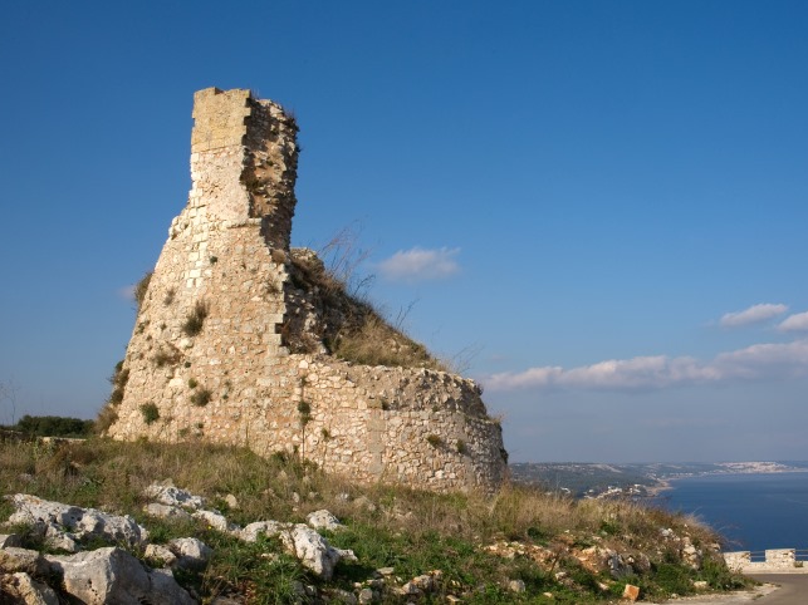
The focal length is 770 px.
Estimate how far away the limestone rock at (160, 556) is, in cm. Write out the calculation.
Edges: (144, 548), (176, 559)
Real span ≈ 35.9 cm
Span in pixels = √((176 − 144)² + (559 − 548)²) = 34 px
Depth = focal length × real span / span in pixels = 770 × 35.9 / 34 = 813.0 cm
